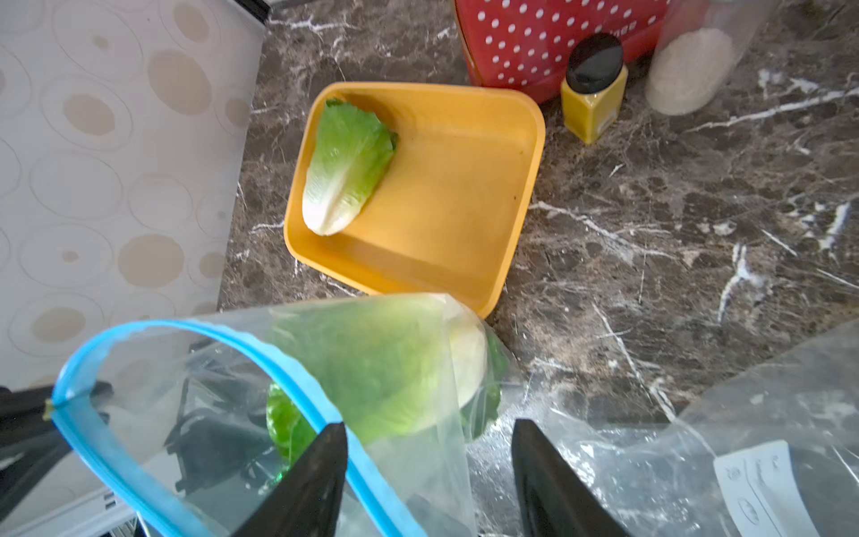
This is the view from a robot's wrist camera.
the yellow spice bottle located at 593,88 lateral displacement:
14.1 centimeters right
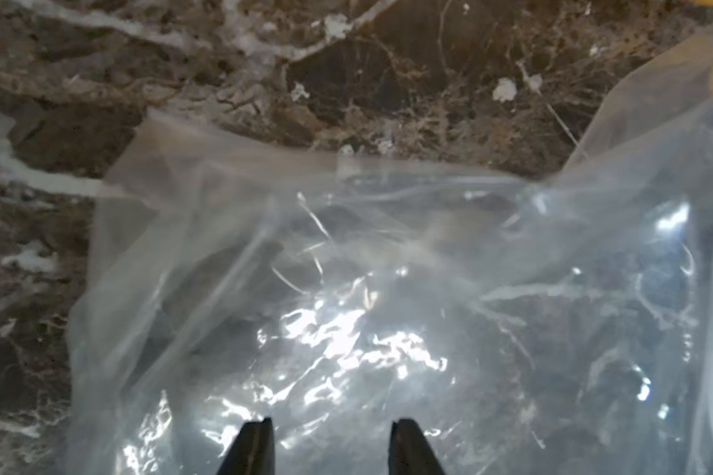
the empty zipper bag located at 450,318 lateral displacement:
4.4 centimeters right
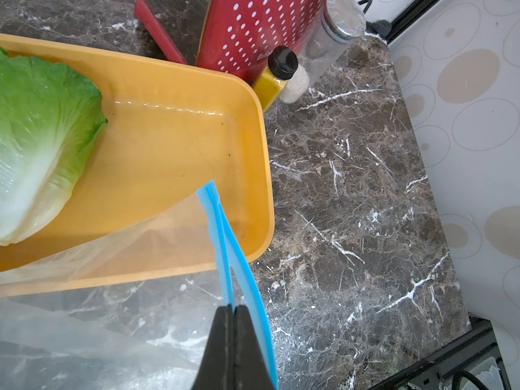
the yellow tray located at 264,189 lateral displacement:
4.7 centimeters right
